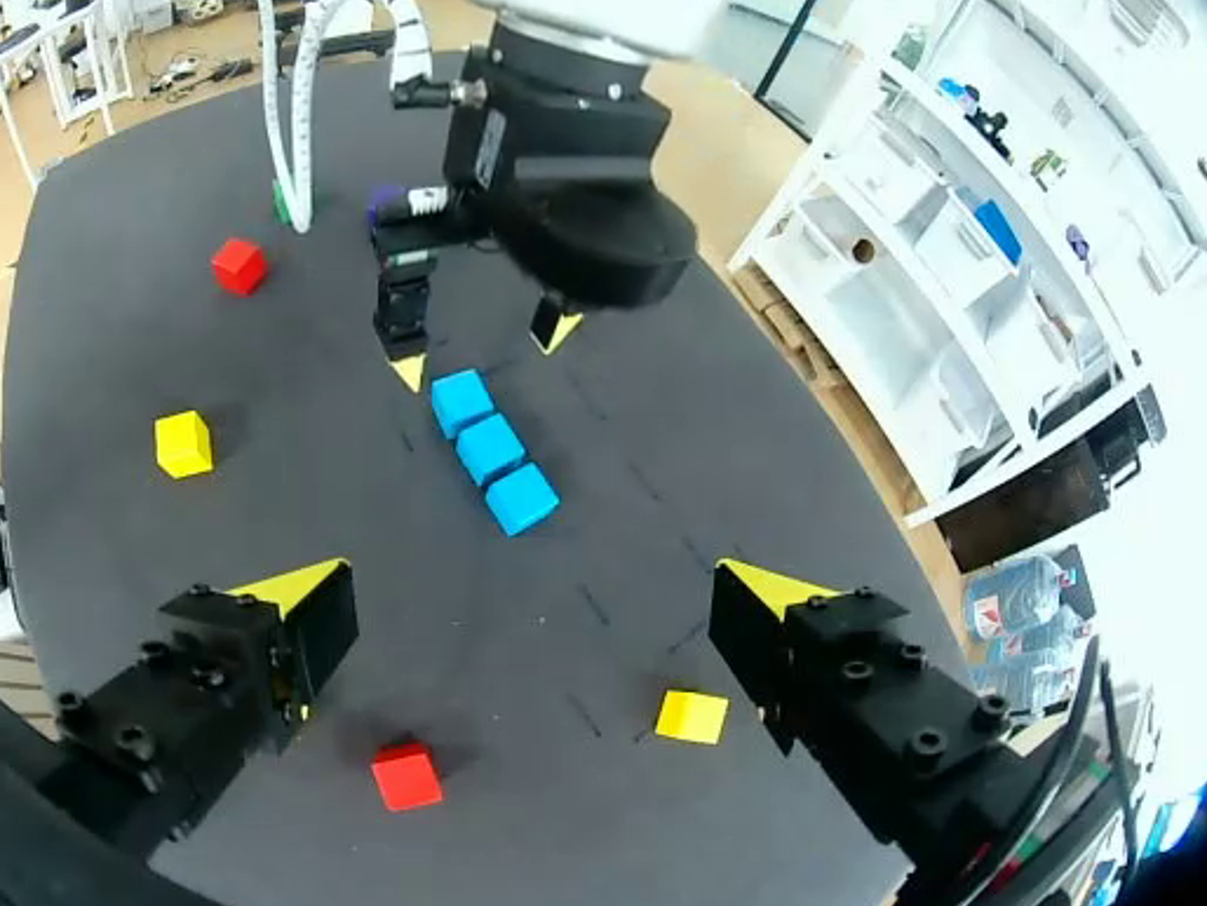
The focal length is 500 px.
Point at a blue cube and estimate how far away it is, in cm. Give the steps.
Position in the image: (522, 498)
Edge pixels: (496, 516), (547, 482)
Span in the image = √((547 − 496)² + (516 − 482)²) = 61 px
Real span ≈ 3.6 cm
Depth = focal length × real span / span in the image = 500 × 3.6 / 61 = 29.5 cm
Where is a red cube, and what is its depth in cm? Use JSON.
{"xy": [407, 780], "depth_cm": 18.9}
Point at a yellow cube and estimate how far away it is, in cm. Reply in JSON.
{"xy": [184, 444], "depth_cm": 24.2}
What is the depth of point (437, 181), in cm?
45.0
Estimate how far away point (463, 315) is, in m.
0.378
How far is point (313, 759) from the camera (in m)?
0.202
